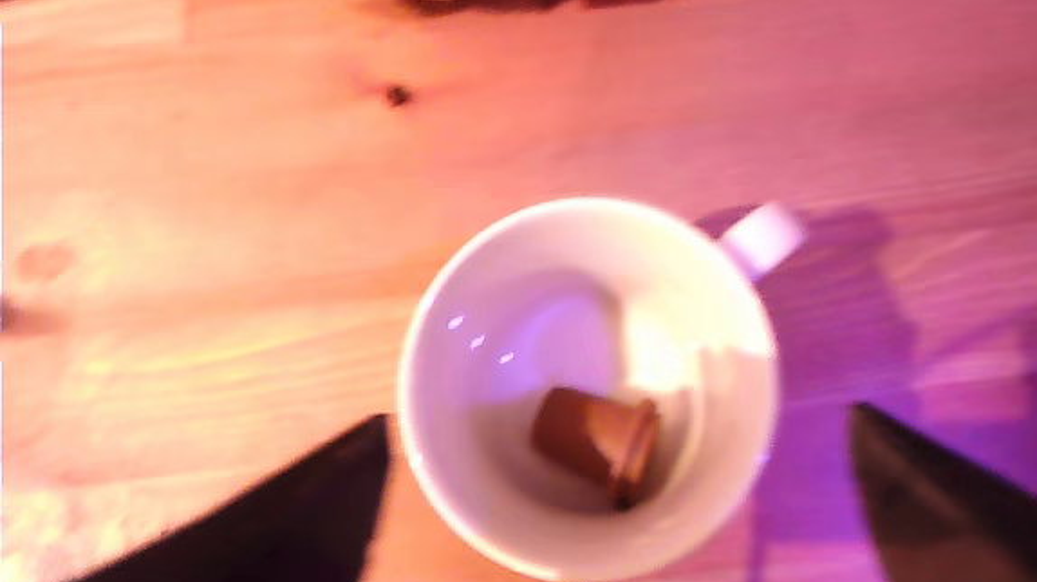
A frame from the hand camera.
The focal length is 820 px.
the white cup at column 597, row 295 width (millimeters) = 82
